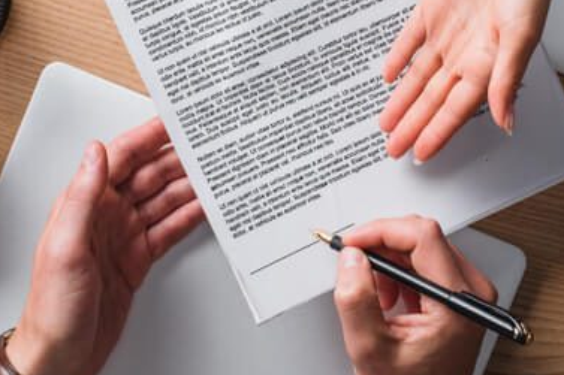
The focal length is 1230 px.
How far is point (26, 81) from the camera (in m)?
0.746
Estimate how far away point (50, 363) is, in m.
0.695
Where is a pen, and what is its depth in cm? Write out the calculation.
Position in the image: (443, 295)
Edge pixels: (314, 232), (533, 338)
Size in the image = sqrt((533 - 314)^2 + (338 - 232)^2) = 243 px
True size: about 13.0 cm
Depth = focal length * true size / size in the image = 1230 * 13.0 / 243 = 65.8 cm
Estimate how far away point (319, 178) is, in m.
0.674
